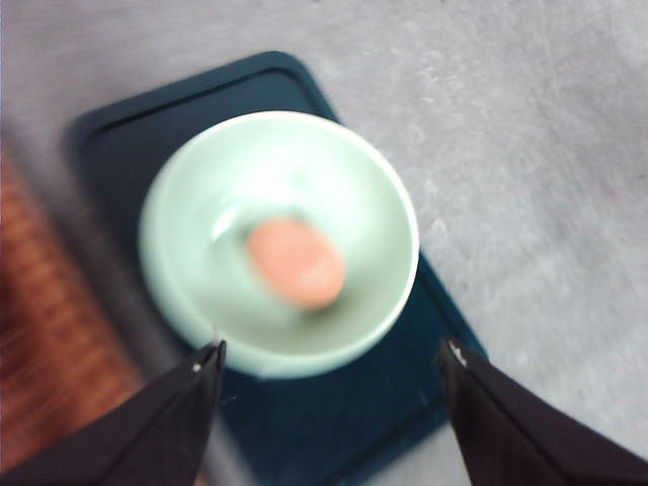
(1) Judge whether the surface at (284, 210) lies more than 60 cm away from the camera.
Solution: Nope.
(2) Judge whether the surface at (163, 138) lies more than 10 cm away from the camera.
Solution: Yep.
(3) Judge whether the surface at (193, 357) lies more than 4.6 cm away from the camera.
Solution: Yep.
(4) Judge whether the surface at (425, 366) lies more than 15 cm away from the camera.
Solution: Yep.
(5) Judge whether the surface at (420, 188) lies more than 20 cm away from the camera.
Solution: Yep.
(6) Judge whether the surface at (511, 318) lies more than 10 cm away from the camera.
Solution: Yep.
